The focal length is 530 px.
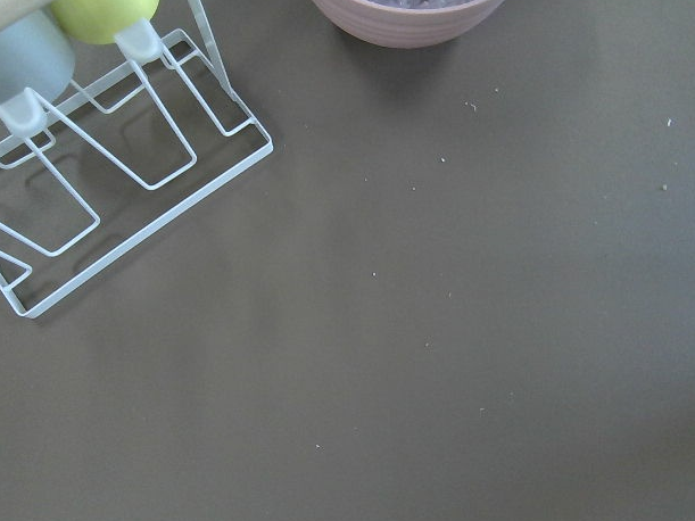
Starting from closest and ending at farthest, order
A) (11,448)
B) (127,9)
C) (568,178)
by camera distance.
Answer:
(127,9), (11,448), (568,178)

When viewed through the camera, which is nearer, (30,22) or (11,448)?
(30,22)

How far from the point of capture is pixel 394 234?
417 millimetres

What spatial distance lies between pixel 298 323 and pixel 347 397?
0.07 metres

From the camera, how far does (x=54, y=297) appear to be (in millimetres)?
393

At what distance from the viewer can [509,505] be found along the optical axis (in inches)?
14.64

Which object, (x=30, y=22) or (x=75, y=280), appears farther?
(x=75, y=280)

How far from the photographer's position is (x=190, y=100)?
17.24 inches

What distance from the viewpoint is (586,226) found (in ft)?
1.39

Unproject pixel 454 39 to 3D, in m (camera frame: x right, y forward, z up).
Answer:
(0.092, 0.460, 0.191)

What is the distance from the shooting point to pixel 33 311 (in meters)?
0.39

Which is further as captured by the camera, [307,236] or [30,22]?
[307,236]

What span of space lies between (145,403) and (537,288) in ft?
1.00

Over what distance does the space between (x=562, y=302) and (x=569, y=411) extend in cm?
8.1

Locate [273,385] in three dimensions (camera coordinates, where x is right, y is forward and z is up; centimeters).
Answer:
(-5.4, 38.6, -9.1)

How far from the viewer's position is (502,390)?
39.0 cm

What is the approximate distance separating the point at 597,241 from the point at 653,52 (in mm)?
185

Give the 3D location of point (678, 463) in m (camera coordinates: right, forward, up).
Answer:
(0.240, 0.382, -0.147)

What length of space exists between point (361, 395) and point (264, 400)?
0.07 metres

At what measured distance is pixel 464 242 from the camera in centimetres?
41.7

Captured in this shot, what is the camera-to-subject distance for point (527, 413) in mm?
387

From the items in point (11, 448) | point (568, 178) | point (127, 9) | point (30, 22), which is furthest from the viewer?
point (568, 178)

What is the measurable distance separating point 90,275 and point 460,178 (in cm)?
29.8
